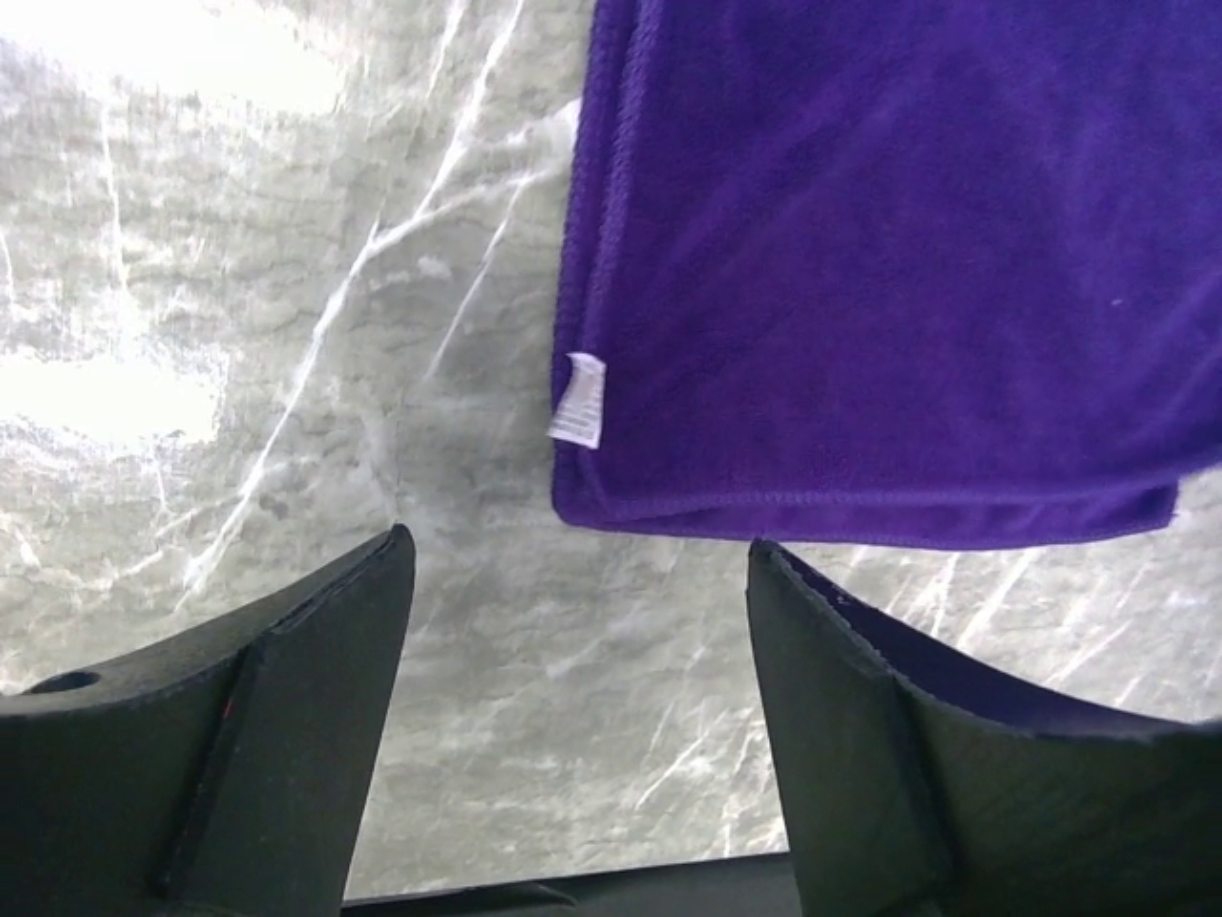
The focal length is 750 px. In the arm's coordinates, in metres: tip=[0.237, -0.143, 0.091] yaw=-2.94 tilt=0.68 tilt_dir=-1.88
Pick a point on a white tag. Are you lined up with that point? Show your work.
White tag: pixel (579, 415)
Where the gripper would land if lowered vertically: (488, 447)
Gap right in the picture: about 0.023 m
Gap up in the picture: about 0.012 m
Picture right, in the arm's axes = (cos(yaw), sin(yaw)) = (cos(-2.94), sin(-2.94)) = (-0.980, -0.200)
Picture up, in the arm's axes = (-sin(yaw), cos(yaw)) = (0.200, -0.980)
Move = gap right * picture right + gap up * picture up = 0.023 * (-0.980, -0.200) + 0.012 * (0.200, -0.980) = (-0.020, -0.016) m
Target = tip + move = (0.237, -0.143) + (-0.020, -0.016) = (0.217, -0.159) m
Distance to move = sqrt((-0.020)^2 + (-0.016)^2) = 0.026 m
Lined up (within 0.02 m)? 0.026 >= 0.02, so no
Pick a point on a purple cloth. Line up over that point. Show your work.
Purple cloth: pixel (892, 266)
Where the gripper would land if lowered vertically: (488, 447)
Gap right in the picture: about 0.130 m
Gap up in the picture: about 0.052 m
Picture right, in the arm's axes = (cos(yaw), sin(yaw)) = (cos(-2.94), sin(-2.94)) = (-0.980, -0.200)
Picture up, in the arm's axes = (-sin(yaw), cos(yaw)) = (0.200, -0.980)
Move = gap right * picture right + gap up * picture up = 0.130 * (-0.980, -0.200) + 0.052 * (0.200, -0.980) = (-0.117, -0.077) m
Target = tip + move = (0.237, -0.143) + (-0.117, -0.077) = (0.120, -0.220) m
Distance to move = sqrt((-0.117)^2 + (-0.077)^2) = 0.140 m
Already lined up (within 0.02 m)? 0.140 >= 0.02, so no
